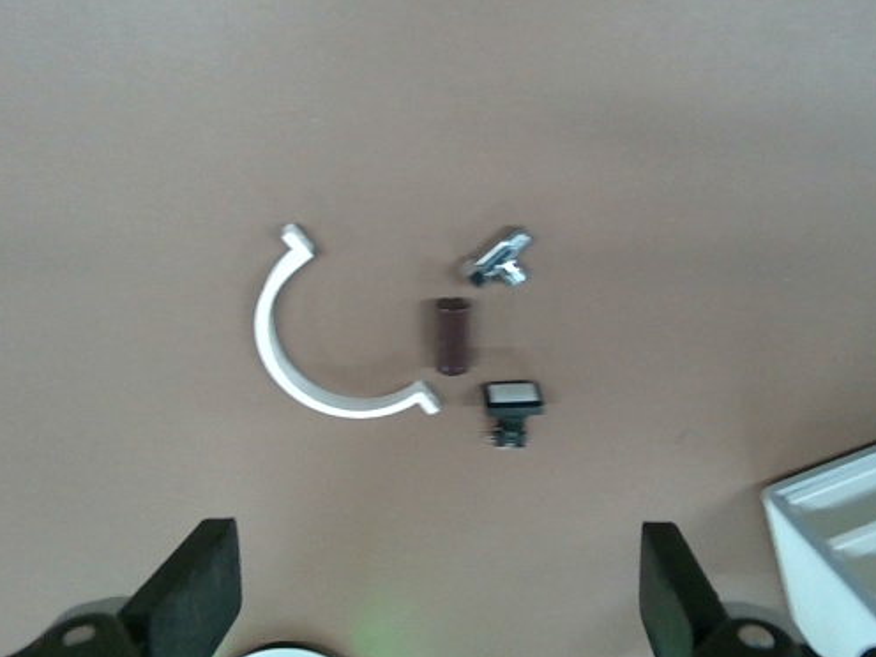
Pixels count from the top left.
For the fingertips to be even with the white curved clamp at pixel (313,396), the arm must advance 41.7 centimetres.
Measured sideways from the fingers, the position of the white curved clamp at pixel (313,396) is 13.5 centimetres left.
